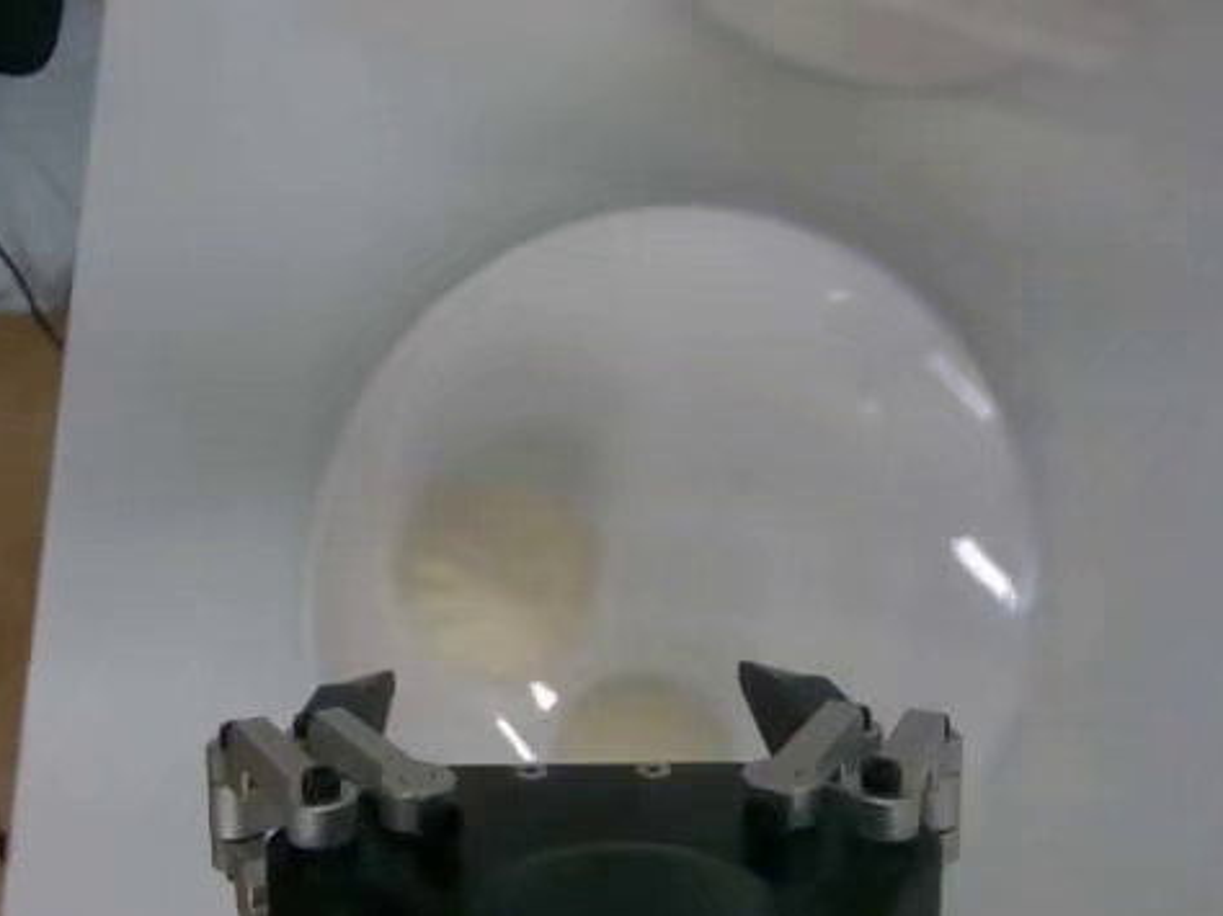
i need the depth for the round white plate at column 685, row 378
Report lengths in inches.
14.3
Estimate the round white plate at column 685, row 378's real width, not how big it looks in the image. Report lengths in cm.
30.1
